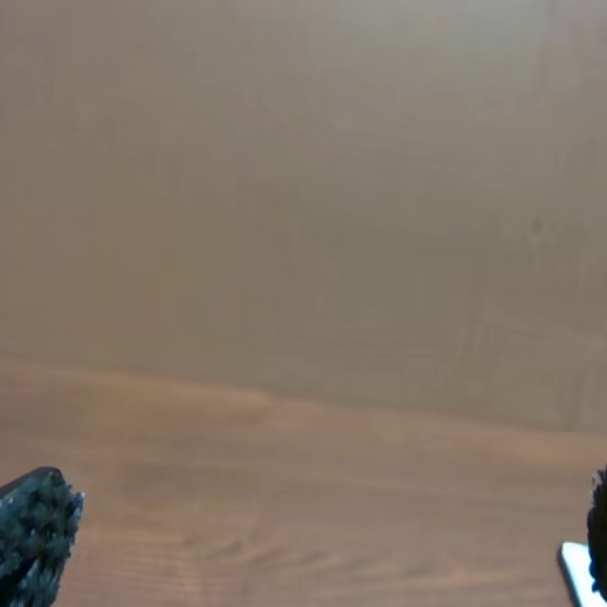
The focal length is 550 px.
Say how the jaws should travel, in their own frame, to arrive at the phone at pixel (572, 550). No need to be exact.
Right: 19 centimetres, then down: 30 centimetres, then forward: 23 centimetres.
